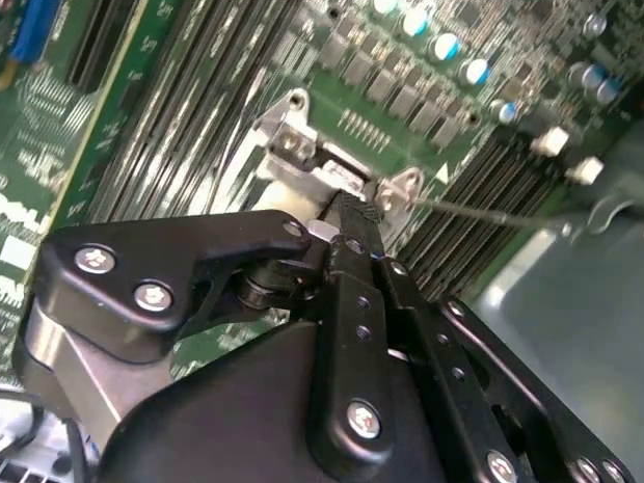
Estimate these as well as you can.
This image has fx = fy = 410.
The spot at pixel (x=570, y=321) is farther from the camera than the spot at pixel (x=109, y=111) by 1.0 inches.
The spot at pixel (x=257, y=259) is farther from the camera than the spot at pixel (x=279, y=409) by 1.4 inches.
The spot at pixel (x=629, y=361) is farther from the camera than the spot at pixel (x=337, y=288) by 1.2 inches.
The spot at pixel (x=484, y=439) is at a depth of 2.8 inches.
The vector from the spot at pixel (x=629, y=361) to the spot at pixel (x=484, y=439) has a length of 3.5 inches.
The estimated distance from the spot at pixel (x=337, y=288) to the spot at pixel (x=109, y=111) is 3.7 inches.
